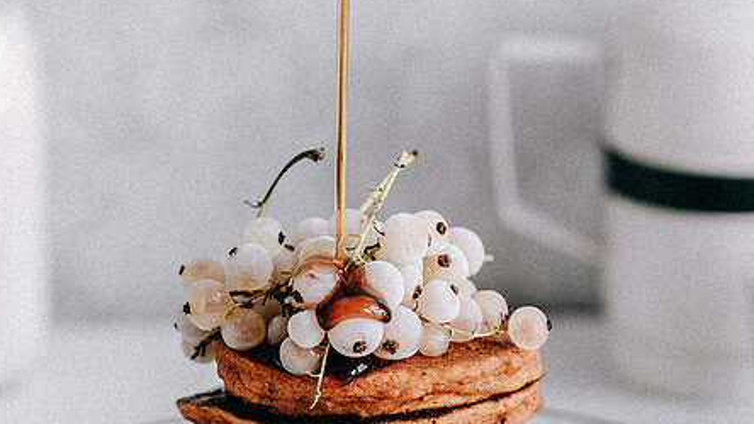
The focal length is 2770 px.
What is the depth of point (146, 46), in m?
1.06
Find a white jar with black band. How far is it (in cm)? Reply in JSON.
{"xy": [707, 163], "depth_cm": 97.1}
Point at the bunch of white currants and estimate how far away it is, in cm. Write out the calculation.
Location: (348, 290)
Edge pixels: (184, 295), (539, 309)
Size in the image = √((539 - 184)² + (309 - 295)²) = 355 px
True size ≈ 9.5 cm
Distance from the camera = focal length × true size / size in the image = 2770 × 9.5 / 355 = 74.1 cm
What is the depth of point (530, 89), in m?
1.08
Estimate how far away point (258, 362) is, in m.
0.73
